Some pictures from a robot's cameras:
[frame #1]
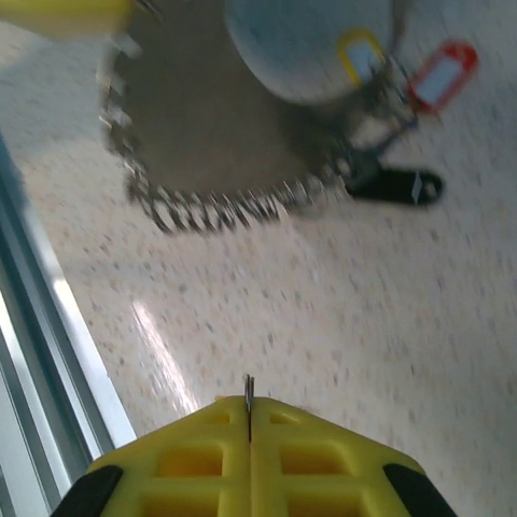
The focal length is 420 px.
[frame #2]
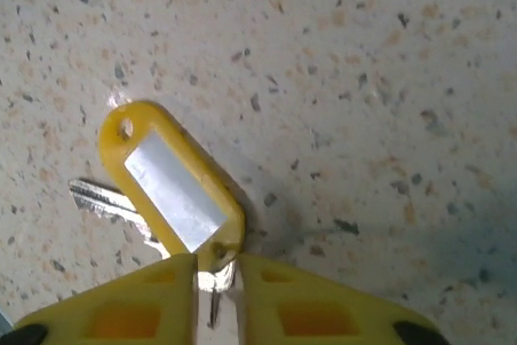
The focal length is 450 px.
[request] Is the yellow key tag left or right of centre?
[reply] left
